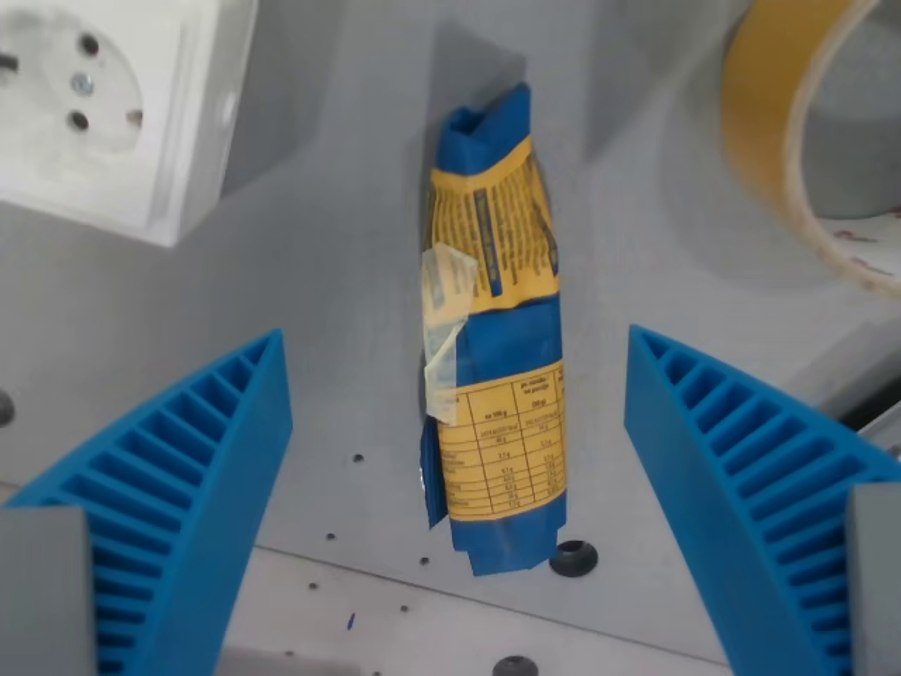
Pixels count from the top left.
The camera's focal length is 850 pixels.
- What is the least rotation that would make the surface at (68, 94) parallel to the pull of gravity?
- About 82°.
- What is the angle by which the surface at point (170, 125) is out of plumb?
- About 68°.
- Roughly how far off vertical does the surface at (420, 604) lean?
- About 90°.
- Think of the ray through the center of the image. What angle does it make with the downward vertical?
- About 26°.
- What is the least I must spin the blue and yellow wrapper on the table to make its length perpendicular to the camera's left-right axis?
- About 1°.
